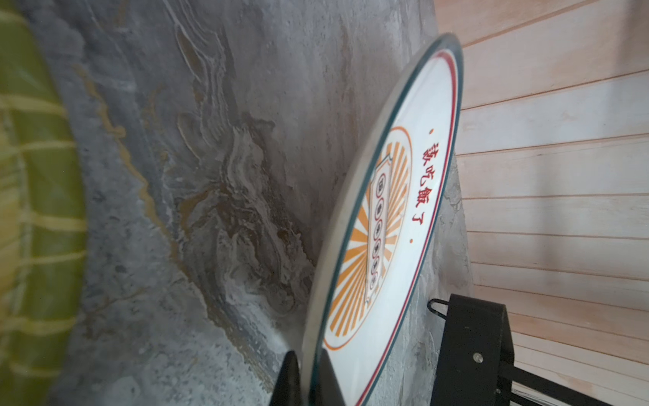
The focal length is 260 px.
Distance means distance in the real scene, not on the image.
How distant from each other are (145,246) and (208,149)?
0.04m

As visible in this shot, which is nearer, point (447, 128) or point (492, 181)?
point (447, 128)

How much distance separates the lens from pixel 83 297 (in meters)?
0.07

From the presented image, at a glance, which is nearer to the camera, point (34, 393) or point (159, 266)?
point (34, 393)

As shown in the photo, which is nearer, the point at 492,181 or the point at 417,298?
the point at 417,298

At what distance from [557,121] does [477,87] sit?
9.7cm

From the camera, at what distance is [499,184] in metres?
0.40

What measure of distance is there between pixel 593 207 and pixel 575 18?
22.4cm

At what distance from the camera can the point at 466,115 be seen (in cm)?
36.6

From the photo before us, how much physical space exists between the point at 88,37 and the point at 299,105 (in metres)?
0.09

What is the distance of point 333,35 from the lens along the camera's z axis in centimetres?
16.1

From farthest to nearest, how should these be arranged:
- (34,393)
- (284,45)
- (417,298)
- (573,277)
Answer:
(573,277) → (417,298) → (284,45) → (34,393)

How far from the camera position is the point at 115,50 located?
79mm

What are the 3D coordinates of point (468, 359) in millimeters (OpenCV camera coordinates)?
(143, 146, 258)

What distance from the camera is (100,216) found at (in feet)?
0.25

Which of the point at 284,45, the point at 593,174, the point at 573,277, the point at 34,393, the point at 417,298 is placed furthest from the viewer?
the point at 573,277

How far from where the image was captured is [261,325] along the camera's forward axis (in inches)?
4.85

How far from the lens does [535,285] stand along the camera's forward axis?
0.48 metres

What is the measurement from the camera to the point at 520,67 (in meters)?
0.31

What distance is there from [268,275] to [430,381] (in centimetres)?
31.5

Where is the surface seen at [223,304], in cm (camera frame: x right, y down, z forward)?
(-4.4, 4.1, 10.8)

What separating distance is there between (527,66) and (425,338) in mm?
310

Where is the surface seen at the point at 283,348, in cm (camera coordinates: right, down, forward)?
(-2.2, 7.3, 13.4)
